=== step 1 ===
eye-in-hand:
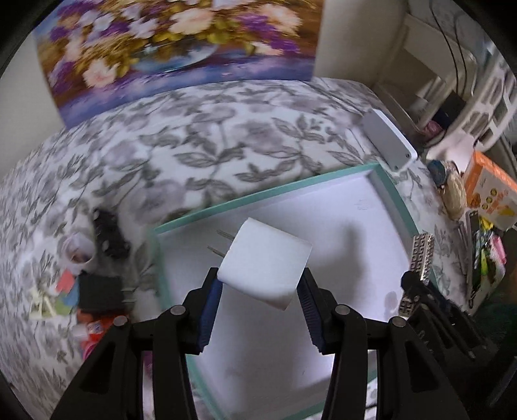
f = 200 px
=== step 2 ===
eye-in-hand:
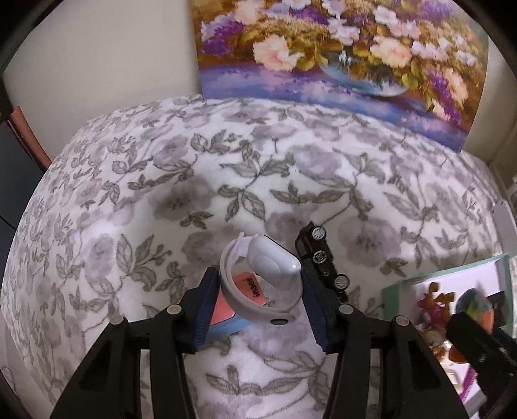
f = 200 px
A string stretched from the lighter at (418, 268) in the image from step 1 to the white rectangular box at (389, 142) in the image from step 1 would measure 0.22 metres.
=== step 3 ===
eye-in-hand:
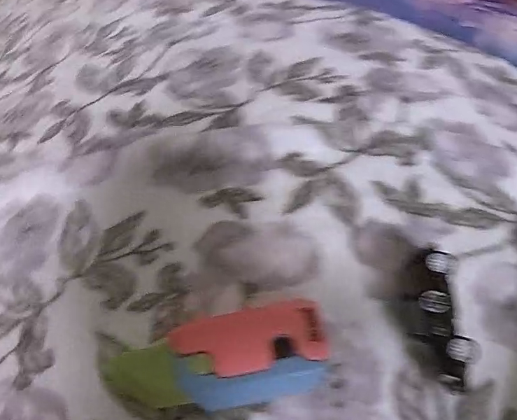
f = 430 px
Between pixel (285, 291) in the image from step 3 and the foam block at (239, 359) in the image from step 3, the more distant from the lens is pixel (285, 291) in the image from step 3.
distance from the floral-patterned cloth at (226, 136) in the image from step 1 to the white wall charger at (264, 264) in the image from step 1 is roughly 0.22 metres
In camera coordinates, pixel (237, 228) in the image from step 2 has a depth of 0.20 metres.
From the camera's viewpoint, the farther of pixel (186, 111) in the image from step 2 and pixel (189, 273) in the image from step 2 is pixel (186, 111) in the image from step 2.
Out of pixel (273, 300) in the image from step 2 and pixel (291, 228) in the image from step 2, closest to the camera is pixel (273, 300) in the image from step 2.
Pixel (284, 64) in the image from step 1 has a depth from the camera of 0.31 metres.
